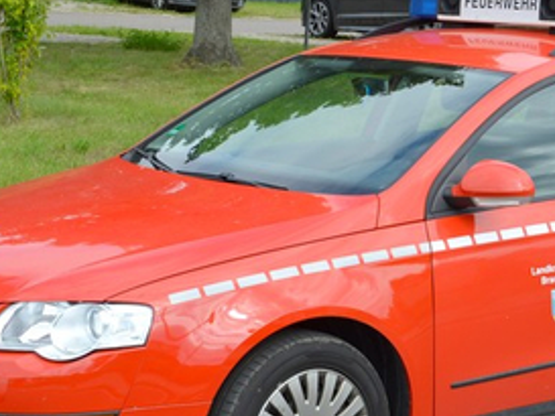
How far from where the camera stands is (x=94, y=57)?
19.7m

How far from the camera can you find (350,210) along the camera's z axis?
5.41 meters

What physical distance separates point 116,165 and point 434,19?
5.21 ft

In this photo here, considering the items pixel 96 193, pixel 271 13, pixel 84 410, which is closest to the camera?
pixel 84 410

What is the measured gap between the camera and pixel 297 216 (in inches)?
212

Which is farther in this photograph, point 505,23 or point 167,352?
point 505,23

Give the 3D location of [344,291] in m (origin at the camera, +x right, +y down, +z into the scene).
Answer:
(0.21, 0.26, 5.21)

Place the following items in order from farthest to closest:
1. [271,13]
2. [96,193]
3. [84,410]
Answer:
[271,13] → [96,193] → [84,410]

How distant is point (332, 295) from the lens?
5184 mm

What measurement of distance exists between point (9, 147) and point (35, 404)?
24.3 feet

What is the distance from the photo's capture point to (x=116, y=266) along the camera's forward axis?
16.5 ft

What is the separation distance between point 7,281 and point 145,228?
0.50 metres

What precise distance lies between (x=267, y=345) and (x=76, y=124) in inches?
344

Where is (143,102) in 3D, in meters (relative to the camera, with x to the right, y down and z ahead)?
(-1.22, -0.96, 15.47)

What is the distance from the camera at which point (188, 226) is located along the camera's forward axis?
209 inches

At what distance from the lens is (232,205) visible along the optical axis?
18.1 feet

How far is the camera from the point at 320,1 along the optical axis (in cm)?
2767

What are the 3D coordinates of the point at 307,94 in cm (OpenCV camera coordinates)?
(12, -43, 640)

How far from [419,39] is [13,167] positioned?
5.19 meters

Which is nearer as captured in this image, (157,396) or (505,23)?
(157,396)

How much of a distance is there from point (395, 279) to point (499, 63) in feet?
3.60

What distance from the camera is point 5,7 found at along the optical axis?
1317 centimetres

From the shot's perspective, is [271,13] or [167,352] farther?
[271,13]
